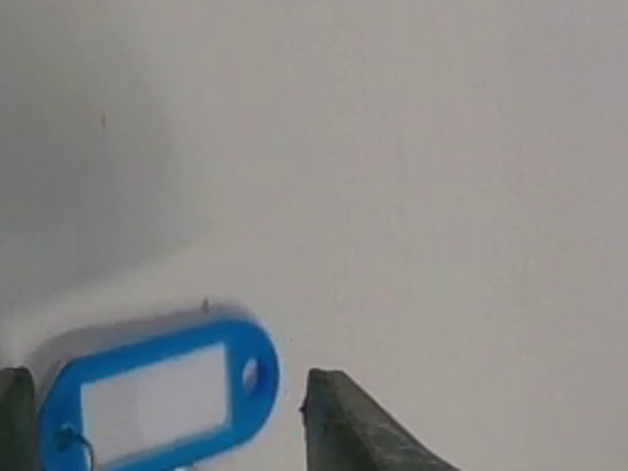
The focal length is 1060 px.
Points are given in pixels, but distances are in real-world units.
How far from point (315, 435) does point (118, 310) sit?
0.133 ft

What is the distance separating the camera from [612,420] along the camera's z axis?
270 mm

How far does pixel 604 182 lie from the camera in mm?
256

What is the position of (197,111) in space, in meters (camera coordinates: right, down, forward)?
(-0.019, -0.020, 0.168)

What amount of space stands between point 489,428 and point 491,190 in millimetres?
52

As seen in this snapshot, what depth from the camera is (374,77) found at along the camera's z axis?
196 millimetres

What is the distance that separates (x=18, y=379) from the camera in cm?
13.4

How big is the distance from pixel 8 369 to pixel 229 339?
0.043m

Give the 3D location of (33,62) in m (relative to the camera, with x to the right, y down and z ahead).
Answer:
(-0.040, -0.024, 0.146)

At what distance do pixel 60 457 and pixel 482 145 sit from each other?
0.112 meters

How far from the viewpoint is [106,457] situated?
0.161m

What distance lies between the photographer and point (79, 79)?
0.151 metres

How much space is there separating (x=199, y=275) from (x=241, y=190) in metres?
0.016

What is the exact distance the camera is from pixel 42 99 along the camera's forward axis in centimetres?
14.7

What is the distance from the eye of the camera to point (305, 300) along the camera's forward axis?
7.46 inches

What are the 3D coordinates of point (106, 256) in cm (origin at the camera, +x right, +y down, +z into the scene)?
(-3.2, 0.3, 15.8)

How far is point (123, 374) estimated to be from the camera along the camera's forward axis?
0.161 m
